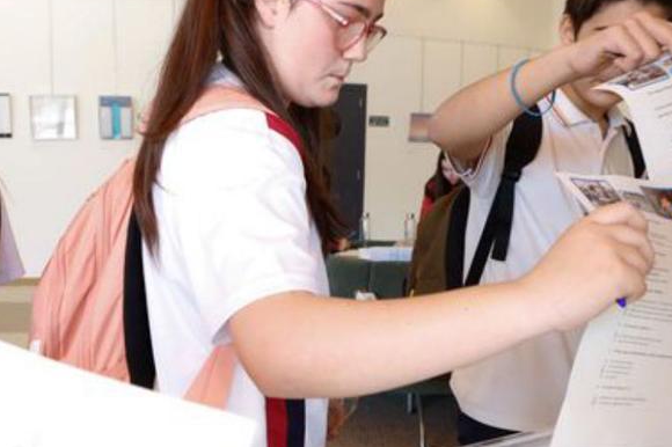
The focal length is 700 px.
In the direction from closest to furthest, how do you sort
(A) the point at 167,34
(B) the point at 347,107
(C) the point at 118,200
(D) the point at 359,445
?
(C) the point at 118,200 < (D) the point at 359,445 < (A) the point at 167,34 < (B) the point at 347,107

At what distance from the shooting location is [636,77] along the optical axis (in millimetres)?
808

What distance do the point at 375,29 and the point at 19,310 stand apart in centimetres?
573

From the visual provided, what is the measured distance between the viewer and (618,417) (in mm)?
625

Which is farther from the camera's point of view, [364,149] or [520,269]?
[364,149]

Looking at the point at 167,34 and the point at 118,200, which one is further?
the point at 167,34

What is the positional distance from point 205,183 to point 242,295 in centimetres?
12

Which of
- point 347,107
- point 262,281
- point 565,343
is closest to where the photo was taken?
point 262,281

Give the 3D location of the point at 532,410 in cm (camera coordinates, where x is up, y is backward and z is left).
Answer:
(-35, -130, -36)

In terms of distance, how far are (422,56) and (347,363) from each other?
865 cm

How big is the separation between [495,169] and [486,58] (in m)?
8.46

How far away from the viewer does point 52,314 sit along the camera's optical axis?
859 millimetres

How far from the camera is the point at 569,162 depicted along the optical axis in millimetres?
1341

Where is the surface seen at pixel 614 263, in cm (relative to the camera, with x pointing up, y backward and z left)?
(-3, -54, -21)

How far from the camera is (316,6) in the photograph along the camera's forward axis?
0.82 meters

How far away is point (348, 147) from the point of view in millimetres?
8601

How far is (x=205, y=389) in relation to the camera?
2.33 feet

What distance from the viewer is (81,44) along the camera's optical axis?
6.70 m

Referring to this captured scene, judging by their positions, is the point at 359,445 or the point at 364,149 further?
the point at 364,149

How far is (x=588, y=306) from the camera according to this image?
529 mm

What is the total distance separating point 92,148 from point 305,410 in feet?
21.4

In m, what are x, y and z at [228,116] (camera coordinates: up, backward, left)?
(0.10, -0.66, 0.10)

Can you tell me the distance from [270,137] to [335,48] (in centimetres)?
24
